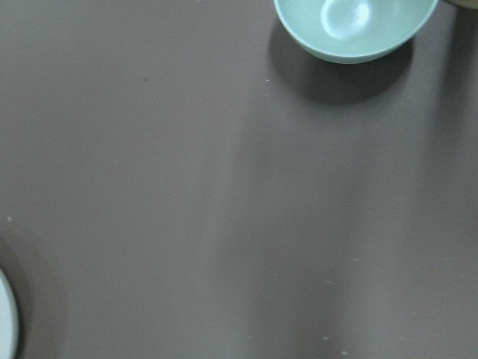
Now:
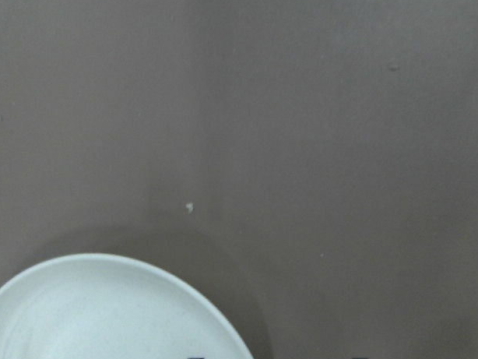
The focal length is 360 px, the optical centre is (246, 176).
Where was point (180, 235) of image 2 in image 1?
[2, 232]
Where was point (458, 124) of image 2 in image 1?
[136, 197]
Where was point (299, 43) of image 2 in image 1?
[75, 141]
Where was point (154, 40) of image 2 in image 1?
[10, 125]
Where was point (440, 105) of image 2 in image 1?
[130, 186]
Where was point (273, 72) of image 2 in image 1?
[61, 153]
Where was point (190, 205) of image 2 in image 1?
[10, 217]
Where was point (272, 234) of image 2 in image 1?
[44, 239]
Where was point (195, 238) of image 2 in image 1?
[9, 235]
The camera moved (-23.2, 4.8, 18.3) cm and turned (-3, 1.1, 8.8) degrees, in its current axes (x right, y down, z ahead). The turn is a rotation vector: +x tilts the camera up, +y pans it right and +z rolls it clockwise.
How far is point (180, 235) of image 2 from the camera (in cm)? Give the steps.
Same point in image 1: (2, 232)
Lens distortion: small
Without the rotation = (2, 232) rotated by (3, -1.1, -8.8) degrees = (4, 251)
Shift in x = 4 - 180 = -176 px
Pixels from centre = 4 - 246 = -242 px
Depth = (focal length × move right - pixels from centre × move ahead) / shift = (360 × (-23.2) - (-242) × 18.3) / (-176) = (-8352 - (-4428.6)) / (-176) = -3923.4 / (-176) = 22.3 cm
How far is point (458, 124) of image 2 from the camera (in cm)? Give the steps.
Same point in image 1: (136, 197)
Lens distortion: small
Without the rotation = (136, 197) rotated by (3, -1.1, -8.8) degrees = (132, 195)
Shift in x = 132 - 458 = -326 px
Pixels from centre = 132 - 246 = -114 px
Depth = (focal length × move right - pixels from centre × move ahead) / shift = (360 × (-23.2) - (-114) × 18.3) / (-326) = (-8352 - (-2086.2)) / (-326) = -6265.8 / (-326) = 19.2 cm
